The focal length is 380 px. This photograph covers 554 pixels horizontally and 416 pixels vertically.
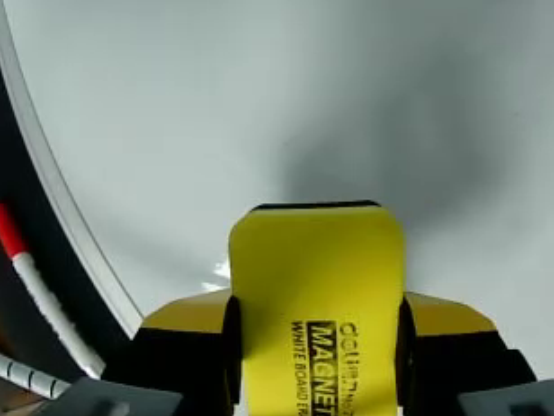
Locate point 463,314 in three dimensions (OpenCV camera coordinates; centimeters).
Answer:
(4.6, 2.9, 8.6)

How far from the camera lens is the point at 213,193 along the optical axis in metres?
0.180

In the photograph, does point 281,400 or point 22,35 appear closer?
point 281,400

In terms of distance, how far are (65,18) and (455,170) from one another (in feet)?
0.763

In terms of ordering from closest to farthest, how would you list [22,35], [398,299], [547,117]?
[398,299], [547,117], [22,35]

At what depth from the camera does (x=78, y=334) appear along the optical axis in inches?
8.20

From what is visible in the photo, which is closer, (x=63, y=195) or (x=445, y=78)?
(x=445, y=78)

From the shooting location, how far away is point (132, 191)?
0.613 feet

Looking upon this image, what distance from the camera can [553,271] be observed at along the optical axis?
0.160m

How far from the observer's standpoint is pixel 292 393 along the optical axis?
0.329 ft

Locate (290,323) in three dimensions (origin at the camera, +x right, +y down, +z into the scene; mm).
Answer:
(3, 31, 99)

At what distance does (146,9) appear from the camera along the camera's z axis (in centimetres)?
17.3

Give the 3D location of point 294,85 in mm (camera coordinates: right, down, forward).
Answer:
(7, -56, 167)

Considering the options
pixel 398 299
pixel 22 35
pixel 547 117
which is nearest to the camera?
pixel 398 299

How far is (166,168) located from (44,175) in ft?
0.282

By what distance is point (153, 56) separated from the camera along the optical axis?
0.176 m

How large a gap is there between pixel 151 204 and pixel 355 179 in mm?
101

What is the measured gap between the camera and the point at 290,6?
16.2cm

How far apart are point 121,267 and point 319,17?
165 millimetres

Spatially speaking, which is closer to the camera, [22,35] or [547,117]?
[547,117]

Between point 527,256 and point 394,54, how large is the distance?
0.122m

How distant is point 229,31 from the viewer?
16.8 centimetres

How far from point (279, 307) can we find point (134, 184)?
120 millimetres
